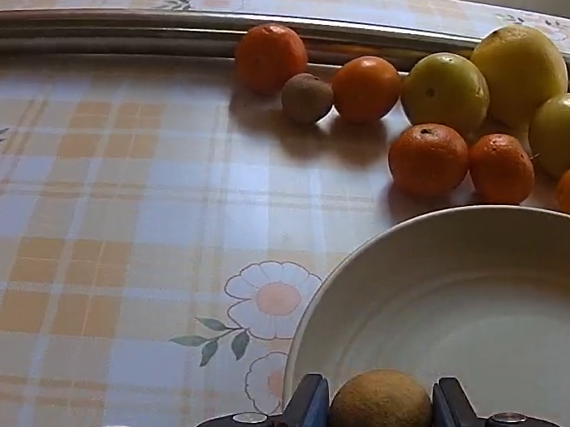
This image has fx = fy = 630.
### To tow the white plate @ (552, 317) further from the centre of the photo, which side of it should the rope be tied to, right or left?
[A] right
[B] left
A

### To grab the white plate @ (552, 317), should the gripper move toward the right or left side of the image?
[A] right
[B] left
A

